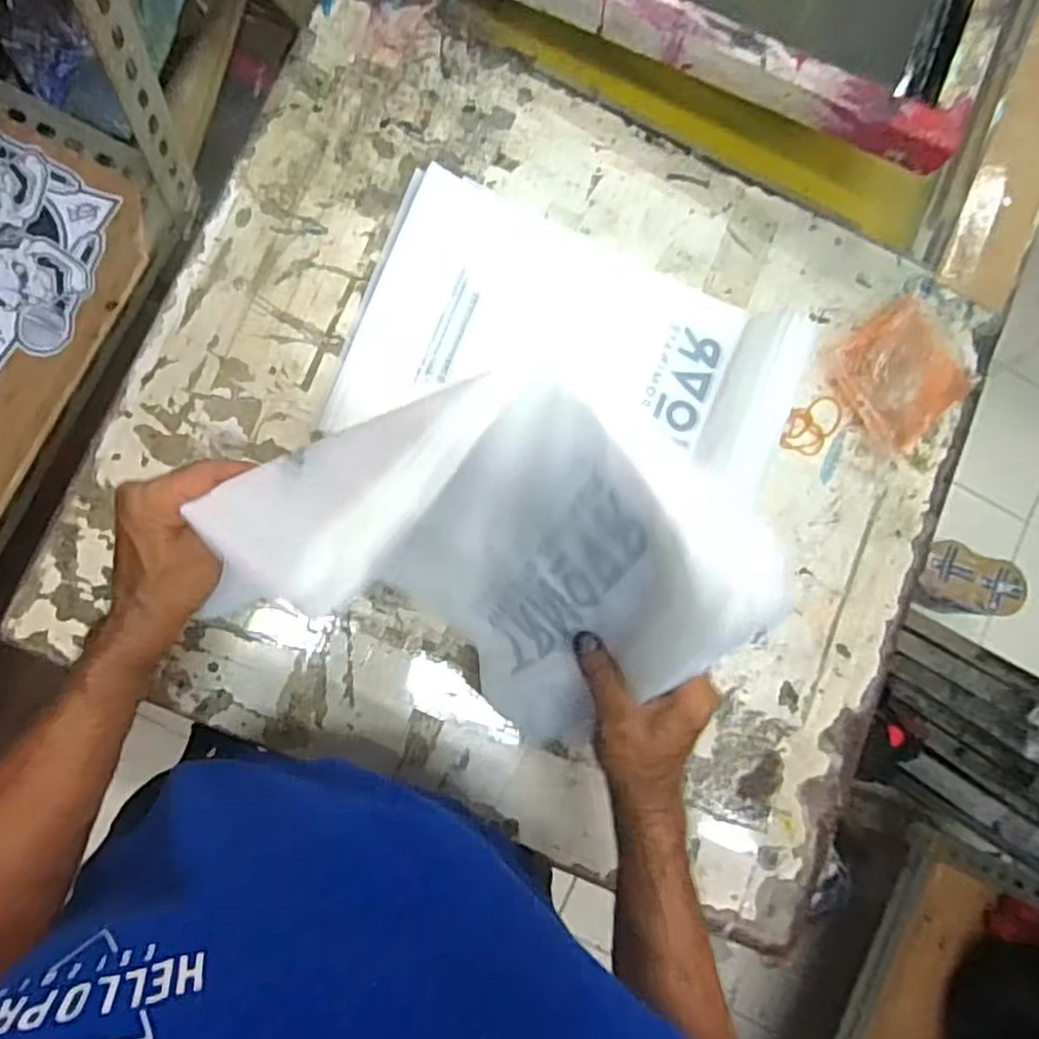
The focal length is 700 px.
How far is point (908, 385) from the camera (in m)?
0.625
